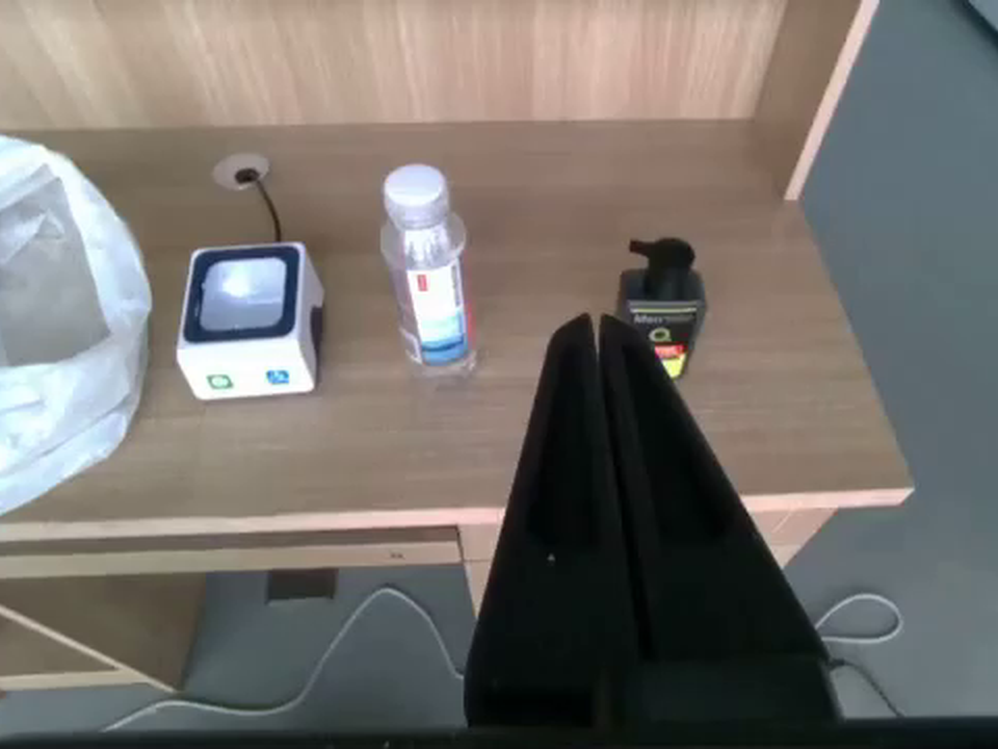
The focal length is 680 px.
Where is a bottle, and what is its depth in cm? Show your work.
Pixel: (660, 290)
Endpoints: (618, 297), (704, 314)
Size in pixels = √((704 − 618)² + (314 − 297)²) = 88 px
Physical size ≈ 6.6 cm
Depth = focal length × physical size ÷ size in pixels = 680 × 6.6 ÷ 88 = 51.0 cm
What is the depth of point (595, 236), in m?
0.689
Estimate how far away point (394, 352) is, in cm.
59.4
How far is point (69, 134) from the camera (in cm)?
73.8
